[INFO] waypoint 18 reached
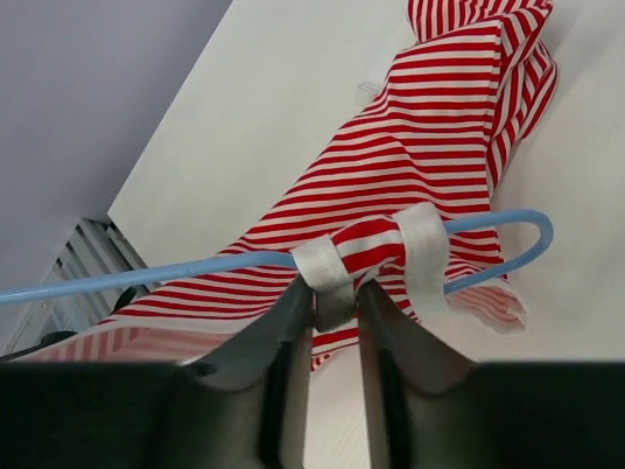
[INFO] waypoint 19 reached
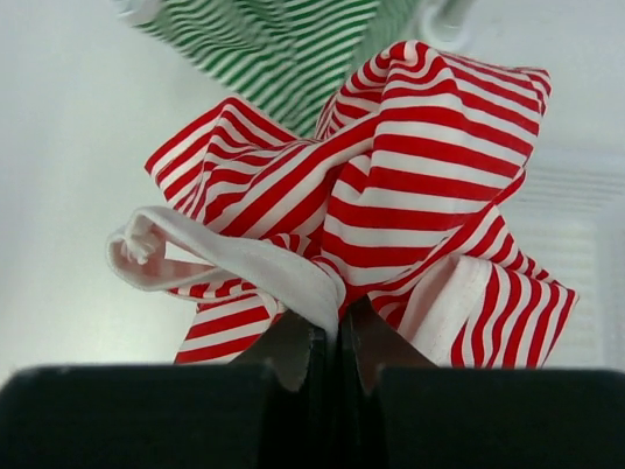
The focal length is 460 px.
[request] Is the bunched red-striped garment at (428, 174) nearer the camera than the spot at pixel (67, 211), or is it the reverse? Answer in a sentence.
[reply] Comparing the bunched red-striped garment at (428, 174) with the spot at pixel (67, 211), the nearer to the camera is the bunched red-striped garment at (428, 174).
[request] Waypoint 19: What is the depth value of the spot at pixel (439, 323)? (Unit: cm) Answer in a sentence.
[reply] The range from the camera to the spot at pixel (439, 323) is 13.0 centimetres.
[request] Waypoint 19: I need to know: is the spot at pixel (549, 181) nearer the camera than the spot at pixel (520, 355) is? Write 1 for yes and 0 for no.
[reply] 0
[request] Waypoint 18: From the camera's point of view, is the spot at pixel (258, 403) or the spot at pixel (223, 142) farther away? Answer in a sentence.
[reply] Out of the spot at pixel (223, 142) and the spot at pixel (258, 403), the one further from the camera is the spot at pixel (223, 142).
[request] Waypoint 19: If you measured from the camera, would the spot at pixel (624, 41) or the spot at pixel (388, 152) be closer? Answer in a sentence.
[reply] Of the spot at pixel (624, 41) and the spot at pixel (388, 152), the camera is closer to the spot at pixel (388, 152).
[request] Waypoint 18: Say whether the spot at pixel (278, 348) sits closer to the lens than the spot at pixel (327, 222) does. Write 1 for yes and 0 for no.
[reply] 1
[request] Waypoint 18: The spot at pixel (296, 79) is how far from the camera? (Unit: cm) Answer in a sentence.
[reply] The spot at pixel (296, 79) appears at a camera distance of 50.0 centimetres.
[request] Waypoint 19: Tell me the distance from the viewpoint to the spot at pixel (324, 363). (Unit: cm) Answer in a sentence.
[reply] Relative to the camera, the spot at pixel (324, 363) sits at a depth of 8.9 centimetres.
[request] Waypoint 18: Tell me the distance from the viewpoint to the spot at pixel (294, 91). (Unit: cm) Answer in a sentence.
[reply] The camera depth at the spot at pixel (294, 91) is 49.8 centimetres.
